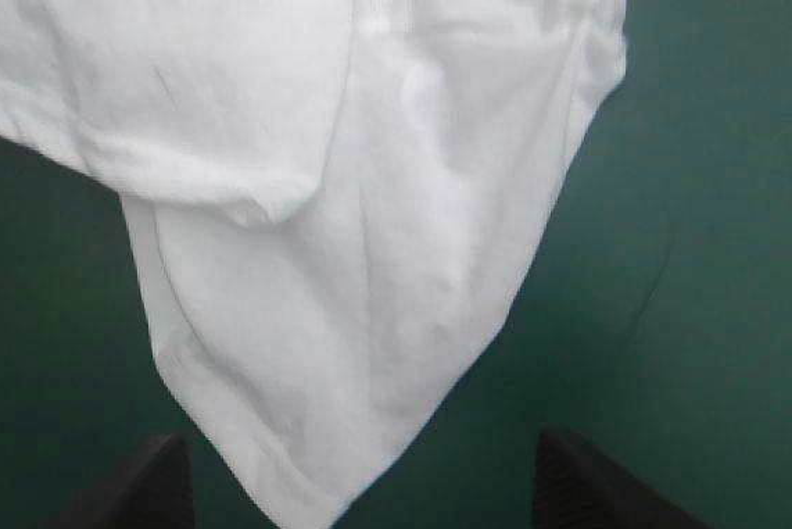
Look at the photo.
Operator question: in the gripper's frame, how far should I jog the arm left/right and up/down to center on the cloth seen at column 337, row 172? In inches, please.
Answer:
Move 0.2 inches to the left and 1.3 inches up.
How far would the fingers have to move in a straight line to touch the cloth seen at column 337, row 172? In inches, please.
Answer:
My estimate: 5.0 inches.
